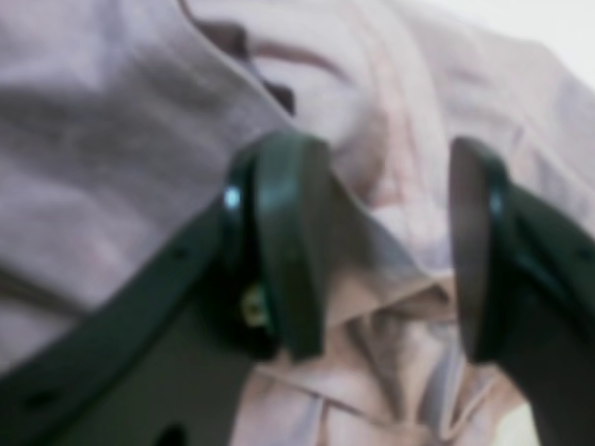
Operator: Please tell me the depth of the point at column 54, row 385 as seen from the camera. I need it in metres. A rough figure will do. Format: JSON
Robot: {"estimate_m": 0.06}
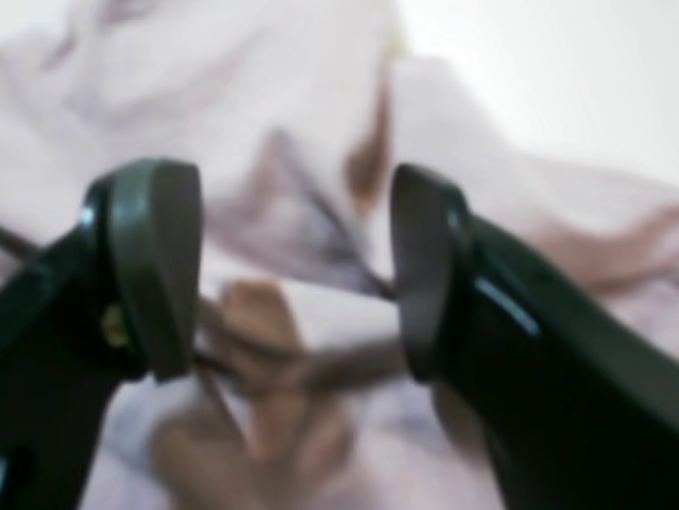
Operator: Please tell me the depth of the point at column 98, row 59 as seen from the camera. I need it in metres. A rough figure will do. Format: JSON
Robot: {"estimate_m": 0.14}
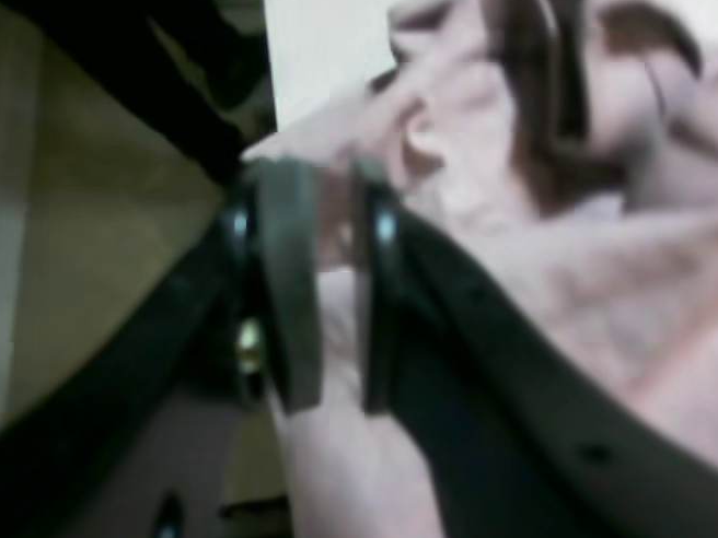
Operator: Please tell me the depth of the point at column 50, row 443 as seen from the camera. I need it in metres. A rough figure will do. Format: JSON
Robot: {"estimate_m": 0.06}
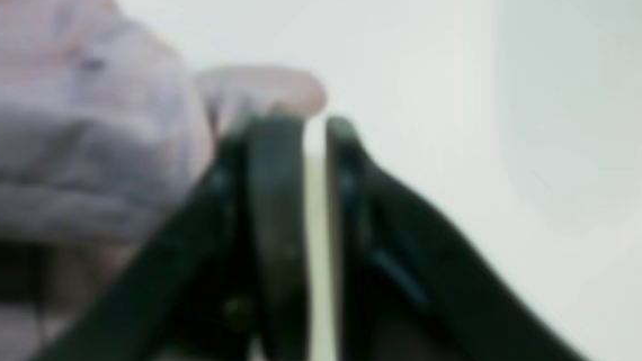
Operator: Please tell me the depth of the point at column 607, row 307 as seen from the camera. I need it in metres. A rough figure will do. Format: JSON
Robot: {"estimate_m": 0.23}
